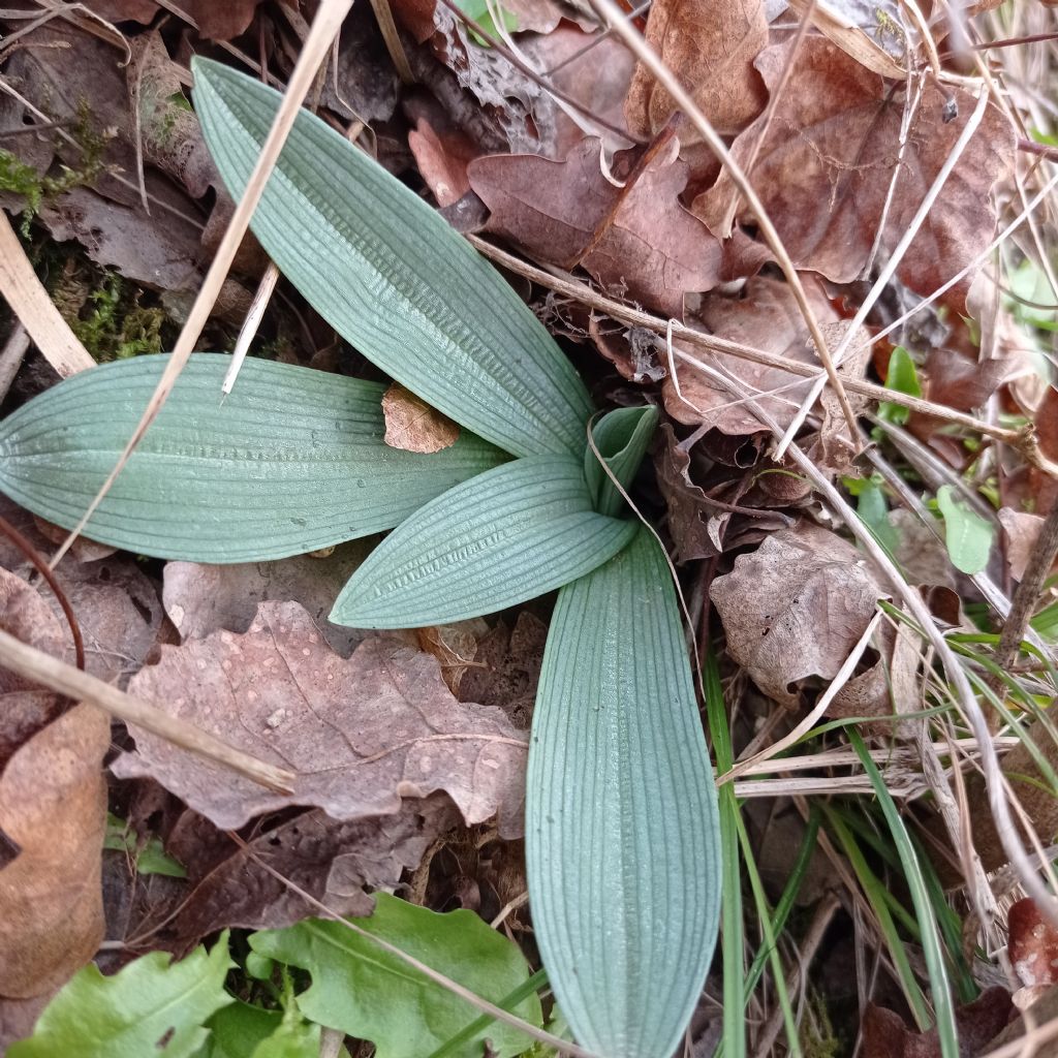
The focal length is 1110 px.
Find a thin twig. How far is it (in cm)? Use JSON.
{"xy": [888, 269], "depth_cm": 16.6}
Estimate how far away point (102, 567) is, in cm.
15.1
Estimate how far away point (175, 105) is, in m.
0.164
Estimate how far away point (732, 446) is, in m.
0.161
